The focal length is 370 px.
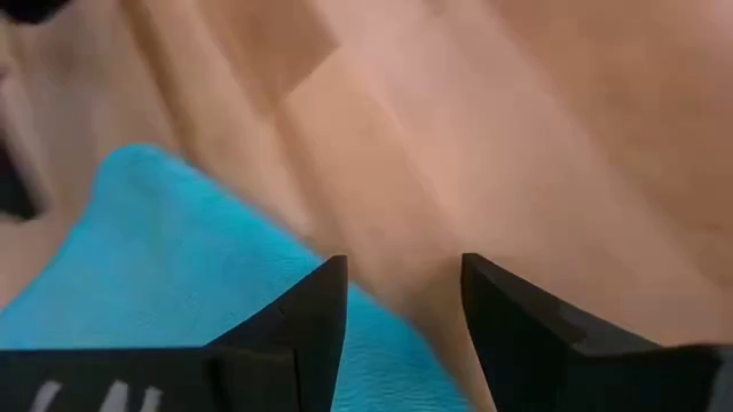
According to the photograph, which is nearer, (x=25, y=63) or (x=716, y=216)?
(x=716, y=216)

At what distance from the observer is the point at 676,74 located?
80mm

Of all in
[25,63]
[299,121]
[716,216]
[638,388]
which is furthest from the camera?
[25,63]

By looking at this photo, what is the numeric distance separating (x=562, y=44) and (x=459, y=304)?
2.82 inches

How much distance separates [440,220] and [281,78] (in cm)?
7.3

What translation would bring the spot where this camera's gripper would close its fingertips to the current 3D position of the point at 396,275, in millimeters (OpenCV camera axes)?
(-4, 2, 1)

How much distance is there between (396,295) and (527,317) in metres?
0.048

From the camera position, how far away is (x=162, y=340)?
0.499 ft

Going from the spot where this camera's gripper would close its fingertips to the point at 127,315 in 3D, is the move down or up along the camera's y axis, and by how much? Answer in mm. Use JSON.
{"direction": "down", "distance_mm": 29}

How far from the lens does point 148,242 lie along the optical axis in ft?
0.514

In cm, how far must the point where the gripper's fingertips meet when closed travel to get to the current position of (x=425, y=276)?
0.5

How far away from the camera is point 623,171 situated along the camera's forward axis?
0.278 feet

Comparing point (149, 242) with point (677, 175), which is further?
point (149, 242)

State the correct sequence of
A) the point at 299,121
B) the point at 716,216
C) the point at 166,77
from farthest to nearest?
the point at 166,77, the point at 299,121, the point at 716,216

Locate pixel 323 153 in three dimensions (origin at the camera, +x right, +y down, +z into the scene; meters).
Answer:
(-0.016, -0.017, 0.120)

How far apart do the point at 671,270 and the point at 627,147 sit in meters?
0.029

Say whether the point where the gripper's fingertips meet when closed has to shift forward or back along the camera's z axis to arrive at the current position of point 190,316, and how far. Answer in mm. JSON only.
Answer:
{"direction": "forward", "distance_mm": 36}

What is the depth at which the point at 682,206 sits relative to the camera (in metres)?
0.080

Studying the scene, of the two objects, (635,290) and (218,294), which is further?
(218,294)

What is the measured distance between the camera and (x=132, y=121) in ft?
0.533

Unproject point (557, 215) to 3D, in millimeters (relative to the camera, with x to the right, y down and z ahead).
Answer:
(45, 2, 91)

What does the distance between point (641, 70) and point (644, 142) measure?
1.6 cm

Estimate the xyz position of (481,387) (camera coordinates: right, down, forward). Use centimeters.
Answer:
(2.9, 4.9, 10.0)

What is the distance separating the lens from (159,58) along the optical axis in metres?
0.154

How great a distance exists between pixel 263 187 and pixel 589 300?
104 mm

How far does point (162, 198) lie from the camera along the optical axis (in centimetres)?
15.2

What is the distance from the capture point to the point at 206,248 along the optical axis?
14.2 cm
